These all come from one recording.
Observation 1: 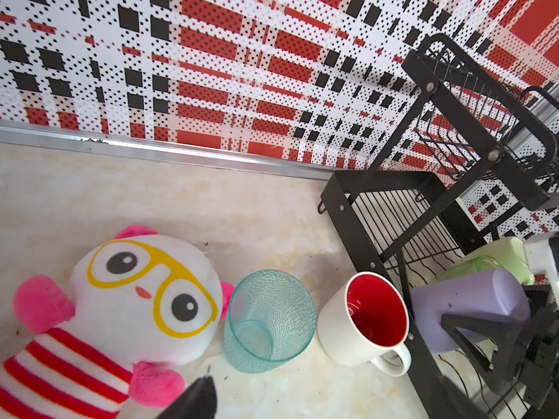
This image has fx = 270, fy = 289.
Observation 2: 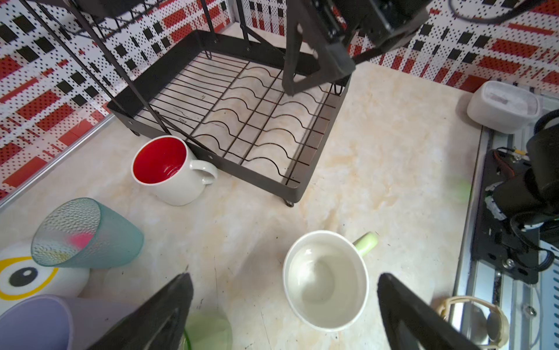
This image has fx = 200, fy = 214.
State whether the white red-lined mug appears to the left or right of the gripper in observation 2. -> Left
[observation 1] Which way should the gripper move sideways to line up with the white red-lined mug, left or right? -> Right
